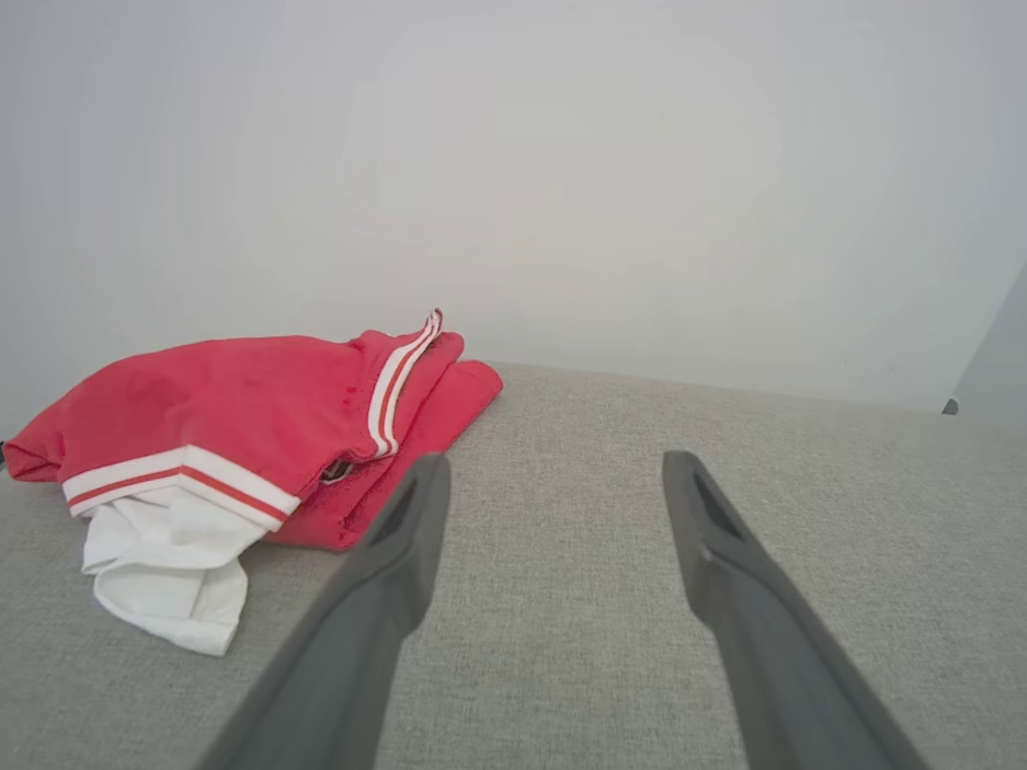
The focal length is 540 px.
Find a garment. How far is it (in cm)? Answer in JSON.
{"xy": [226, 426], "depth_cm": 23.7}
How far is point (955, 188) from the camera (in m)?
0.61
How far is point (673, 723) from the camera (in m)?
0.20
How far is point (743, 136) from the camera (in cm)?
58.9
